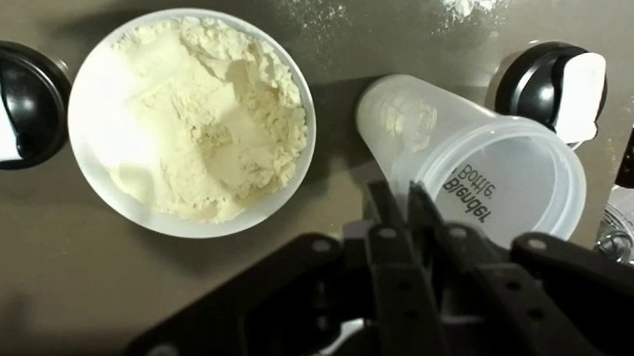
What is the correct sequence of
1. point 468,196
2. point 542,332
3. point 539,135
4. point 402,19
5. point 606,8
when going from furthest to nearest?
1. point 606,8
2. point 402,19
3. point 468,196
4. point 539,135
5. point 542,332

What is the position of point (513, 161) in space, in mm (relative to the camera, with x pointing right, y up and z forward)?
(125, 11, 306)

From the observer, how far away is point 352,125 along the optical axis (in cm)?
41.6

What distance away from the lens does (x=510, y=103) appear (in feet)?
1.358

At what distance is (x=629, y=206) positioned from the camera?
67.2 cm

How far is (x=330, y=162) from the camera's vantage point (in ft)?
1.403

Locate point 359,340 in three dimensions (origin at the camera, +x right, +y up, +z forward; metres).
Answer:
(0.008, -0.031, 0.093)

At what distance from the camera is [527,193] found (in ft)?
0.974

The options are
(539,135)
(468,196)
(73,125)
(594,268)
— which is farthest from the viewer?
(468,196)

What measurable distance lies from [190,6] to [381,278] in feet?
1.033

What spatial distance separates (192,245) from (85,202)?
9.7cm

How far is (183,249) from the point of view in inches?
17.22

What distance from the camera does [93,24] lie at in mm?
350

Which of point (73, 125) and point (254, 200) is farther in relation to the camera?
point (254, 200)

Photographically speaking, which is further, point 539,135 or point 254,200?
point 254,200

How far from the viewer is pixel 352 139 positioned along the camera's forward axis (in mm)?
422

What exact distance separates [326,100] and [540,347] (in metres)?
0.339

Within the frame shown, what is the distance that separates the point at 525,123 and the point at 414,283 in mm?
174

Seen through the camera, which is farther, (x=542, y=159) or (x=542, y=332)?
(x=542, y=159)

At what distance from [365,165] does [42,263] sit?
11.68 inches

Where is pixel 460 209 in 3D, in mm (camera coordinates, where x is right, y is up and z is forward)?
(101, -22, 338)

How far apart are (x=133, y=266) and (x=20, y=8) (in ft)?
0.748

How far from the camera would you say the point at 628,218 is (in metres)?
0.668
